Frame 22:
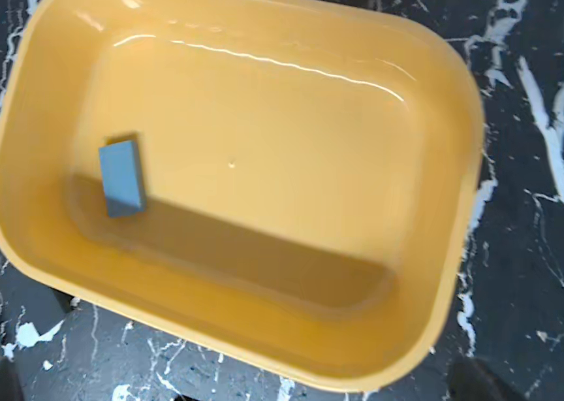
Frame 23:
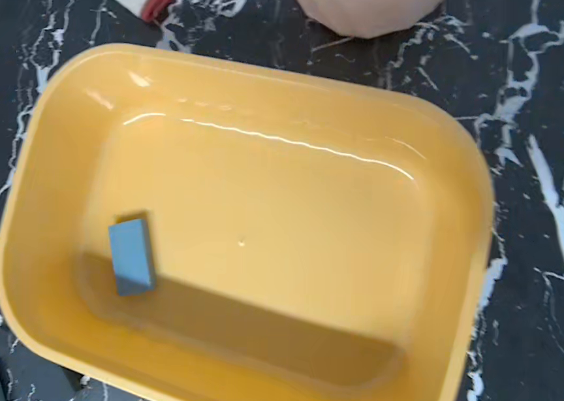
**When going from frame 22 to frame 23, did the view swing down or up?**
up

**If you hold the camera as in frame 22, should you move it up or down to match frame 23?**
up

